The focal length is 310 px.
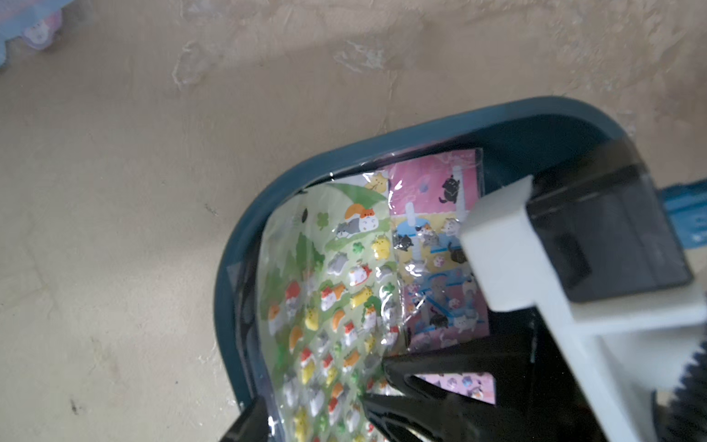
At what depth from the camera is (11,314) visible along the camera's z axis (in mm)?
147

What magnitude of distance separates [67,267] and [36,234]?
0.060 ft

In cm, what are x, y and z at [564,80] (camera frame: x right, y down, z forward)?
(11.8, -7.4, 17.4)

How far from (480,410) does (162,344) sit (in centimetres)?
15.7

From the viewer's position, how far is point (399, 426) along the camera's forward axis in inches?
5.78

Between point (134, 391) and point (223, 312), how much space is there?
0.390ft

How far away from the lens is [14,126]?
0.449 ft

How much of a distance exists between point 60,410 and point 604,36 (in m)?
0.348

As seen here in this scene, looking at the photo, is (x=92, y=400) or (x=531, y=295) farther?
(x=92, y=400)

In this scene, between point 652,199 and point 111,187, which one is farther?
point 111,187

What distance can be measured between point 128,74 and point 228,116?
0.044 metres

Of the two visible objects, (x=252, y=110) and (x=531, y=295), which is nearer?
(x=531, y=295)

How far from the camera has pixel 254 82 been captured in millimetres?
150

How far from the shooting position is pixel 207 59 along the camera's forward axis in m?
0.145

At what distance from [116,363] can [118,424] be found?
0.112 ft

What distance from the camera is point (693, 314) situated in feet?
0.207

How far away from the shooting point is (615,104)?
0.181 metres

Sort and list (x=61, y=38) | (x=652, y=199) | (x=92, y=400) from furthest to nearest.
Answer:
(x=92, y=400)
(x=61, y=38)
(x=652, y=199)

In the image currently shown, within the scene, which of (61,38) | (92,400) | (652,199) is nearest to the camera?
(652,199)

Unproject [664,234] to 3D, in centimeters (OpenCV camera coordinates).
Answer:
(6.6, 0.3, 6.4)

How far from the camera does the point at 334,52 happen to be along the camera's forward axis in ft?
0.503

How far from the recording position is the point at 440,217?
148 mm

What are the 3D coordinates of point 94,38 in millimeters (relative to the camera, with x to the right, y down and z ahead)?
(-111, -73, 137)
